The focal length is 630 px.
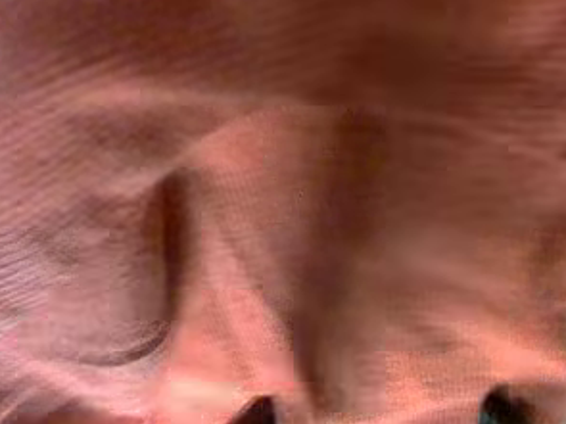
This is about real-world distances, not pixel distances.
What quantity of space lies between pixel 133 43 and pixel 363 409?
64 millimetres

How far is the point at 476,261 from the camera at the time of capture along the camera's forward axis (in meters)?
0.06

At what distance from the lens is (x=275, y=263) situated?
3.07 inches

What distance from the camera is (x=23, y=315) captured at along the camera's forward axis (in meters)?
0.07

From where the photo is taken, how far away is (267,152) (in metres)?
0.06

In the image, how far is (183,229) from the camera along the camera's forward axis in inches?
3.00

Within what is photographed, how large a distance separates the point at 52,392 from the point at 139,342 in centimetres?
2.1

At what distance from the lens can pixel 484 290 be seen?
0.221 ft

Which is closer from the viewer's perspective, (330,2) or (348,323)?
(330,2)

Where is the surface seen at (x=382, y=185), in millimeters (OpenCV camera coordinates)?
(10, -3, 62)

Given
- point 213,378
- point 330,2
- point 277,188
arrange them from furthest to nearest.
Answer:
point 213,378, point 277,188, point 330,2

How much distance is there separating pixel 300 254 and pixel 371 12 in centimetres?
3.5

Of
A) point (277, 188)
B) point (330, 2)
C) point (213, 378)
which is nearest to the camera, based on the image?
point (330, 2)

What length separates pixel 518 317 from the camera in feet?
0.23

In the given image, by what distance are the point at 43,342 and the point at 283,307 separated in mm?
28

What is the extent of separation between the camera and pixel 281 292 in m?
0.08

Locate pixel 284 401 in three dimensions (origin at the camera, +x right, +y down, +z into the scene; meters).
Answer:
(0.001, 0.030, 0.099)

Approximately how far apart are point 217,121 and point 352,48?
0.043 ft

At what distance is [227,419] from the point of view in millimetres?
110

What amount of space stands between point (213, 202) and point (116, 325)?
1.9 cm

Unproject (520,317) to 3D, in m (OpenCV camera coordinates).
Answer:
(0.028, 0.012, 0.069)

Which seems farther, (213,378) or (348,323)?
(213,378)
